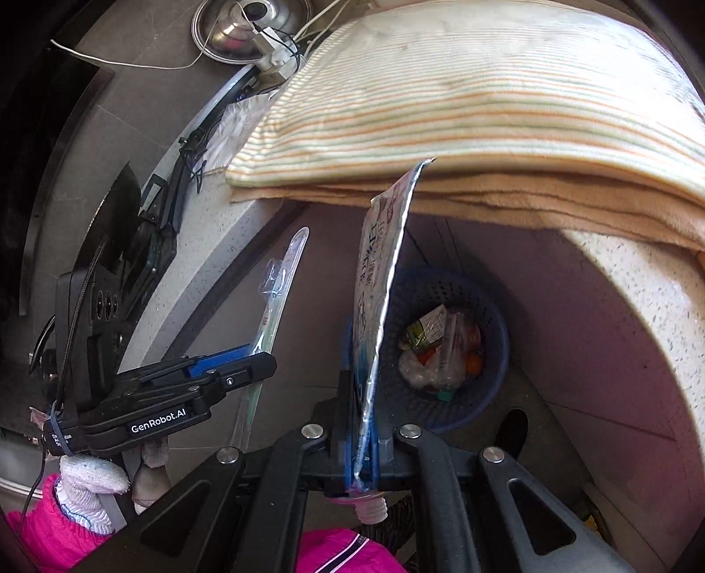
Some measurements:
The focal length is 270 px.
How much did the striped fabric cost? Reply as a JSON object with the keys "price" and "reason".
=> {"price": null, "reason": "The photo can't show what the fabric cost."}
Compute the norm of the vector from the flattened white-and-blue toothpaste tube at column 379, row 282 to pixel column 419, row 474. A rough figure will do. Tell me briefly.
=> Approximately 65 mm.
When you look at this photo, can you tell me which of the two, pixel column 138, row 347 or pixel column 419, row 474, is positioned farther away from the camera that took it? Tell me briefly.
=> Pixel column 138, row 347.
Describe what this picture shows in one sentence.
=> Seen from above, a black gripper holds a thin, flattened packet over a blue basket of rubbish, while another gripper at the left holds a clear plastic item beside a curved, speckled counter with striped fabric on it.
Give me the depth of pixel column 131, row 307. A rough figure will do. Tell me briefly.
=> The camera is 327 mm from pixel column 131, row 307.
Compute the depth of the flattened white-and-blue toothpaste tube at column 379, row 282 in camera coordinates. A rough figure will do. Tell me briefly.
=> It's roughly 97 mm from the lens.
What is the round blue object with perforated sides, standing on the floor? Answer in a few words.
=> A waste basket
